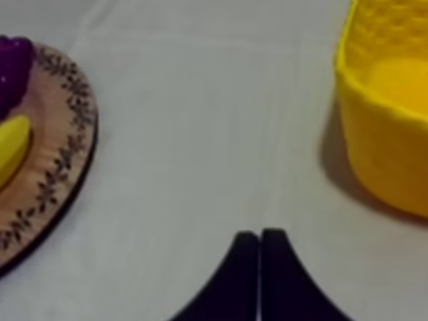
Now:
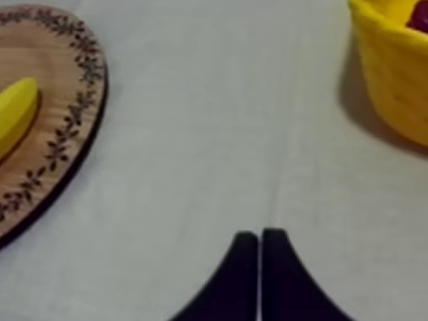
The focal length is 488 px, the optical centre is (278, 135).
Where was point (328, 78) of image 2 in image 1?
[310, 137]
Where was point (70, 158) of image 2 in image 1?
[59, 200]
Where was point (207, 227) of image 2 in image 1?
[189, 278]
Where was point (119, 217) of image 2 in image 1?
[105, 263]
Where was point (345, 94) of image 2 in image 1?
[325, 153]
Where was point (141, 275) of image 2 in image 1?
[125, 319]
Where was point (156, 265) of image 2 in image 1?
[139, 311]
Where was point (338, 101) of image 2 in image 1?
[319, 161]
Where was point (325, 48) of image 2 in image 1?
[308, 107]
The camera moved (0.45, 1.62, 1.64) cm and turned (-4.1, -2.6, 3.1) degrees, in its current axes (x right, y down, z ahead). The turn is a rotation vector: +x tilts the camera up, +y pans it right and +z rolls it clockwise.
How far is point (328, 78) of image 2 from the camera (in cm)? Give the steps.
Match in image 1: (310, 137)
Lens distortion: small
With the camera's turn undone = (310, 137) rotated by (4.1, 2.6, -3.1) degrees = (332, 100)
Disparity in y = 100 − 78 = 22 px
Pixels from centre = 100 − 135 = -35 px
Depth = (focal length × move down − pixels from centre × move ahead) ÷ disparity = (488 × 1.62 − (-35) × 1.64) ÷ 22 = (790.56 − (-57.4)) ÷ 22 = 847.96 ÷ 22 = 38.5 cm
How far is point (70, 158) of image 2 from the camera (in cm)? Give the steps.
Match in image 1: (59, 200)
Lens distortion: too large to triangulate
Estimated depth ≈ 32.0 cm
